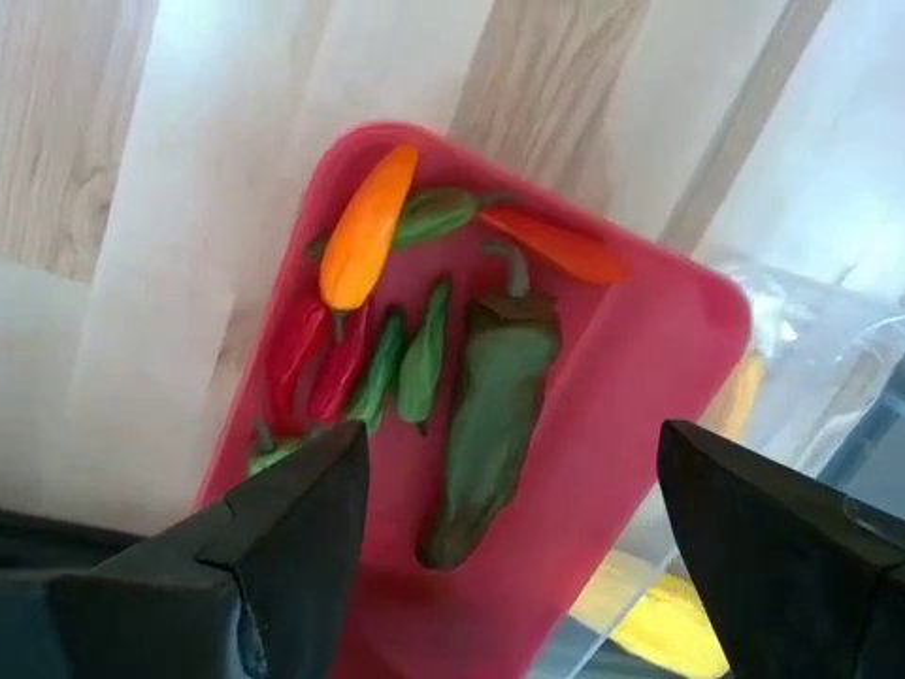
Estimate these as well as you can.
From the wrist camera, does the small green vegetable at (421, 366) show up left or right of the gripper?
Left.

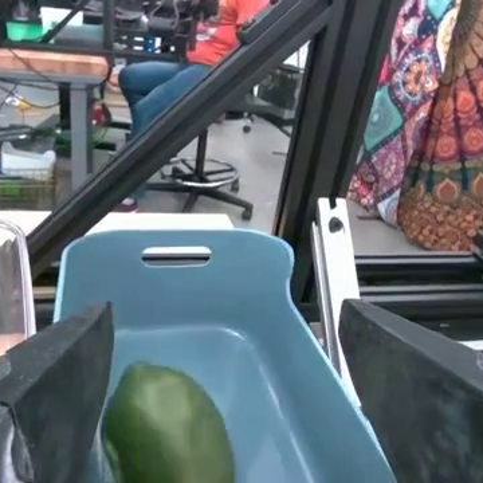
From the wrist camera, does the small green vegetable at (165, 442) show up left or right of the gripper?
Left.

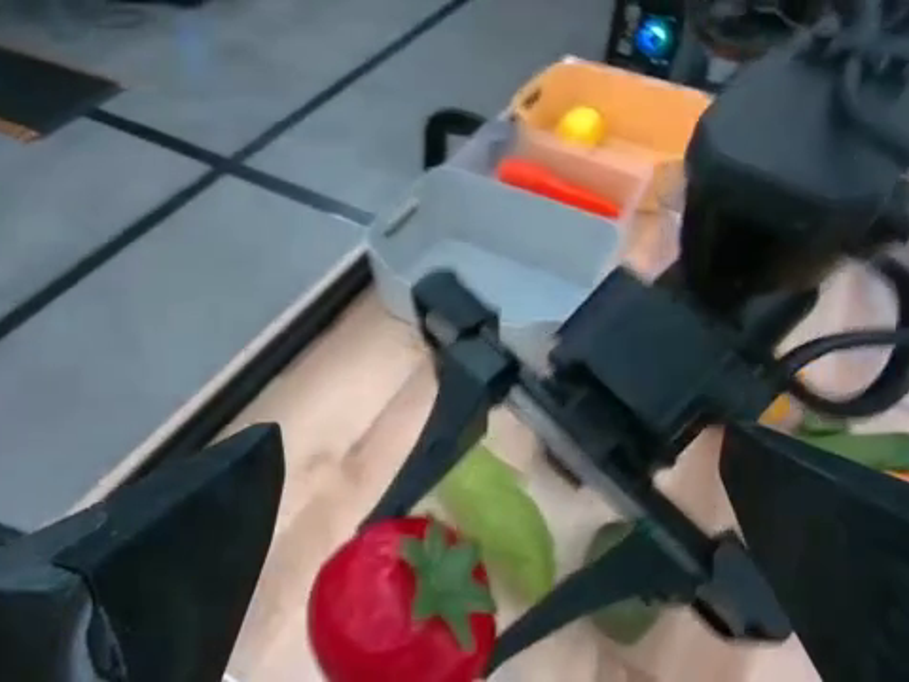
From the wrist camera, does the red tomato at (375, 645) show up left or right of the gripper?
Left.

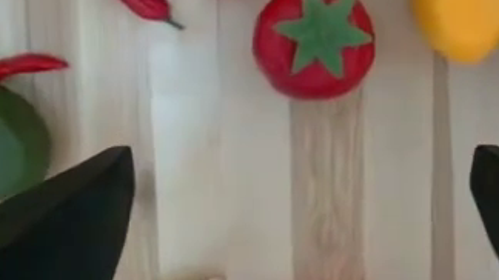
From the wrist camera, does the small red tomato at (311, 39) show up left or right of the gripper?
Right.

